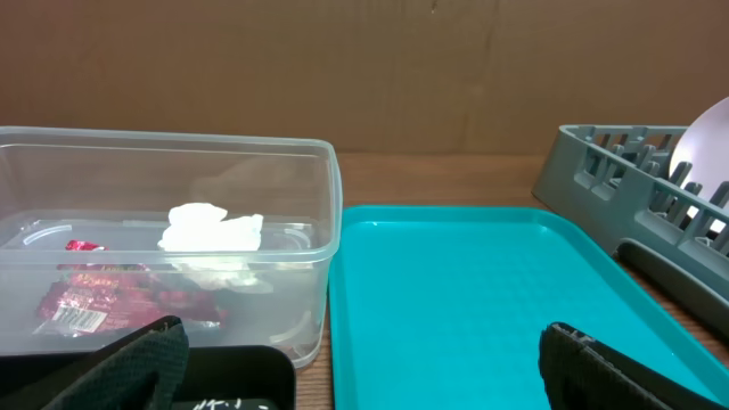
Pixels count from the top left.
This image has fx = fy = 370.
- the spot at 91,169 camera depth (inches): 14.0
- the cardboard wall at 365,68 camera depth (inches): 22.0
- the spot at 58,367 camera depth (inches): 8.3
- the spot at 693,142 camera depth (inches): 18.9
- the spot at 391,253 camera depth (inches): 15.4
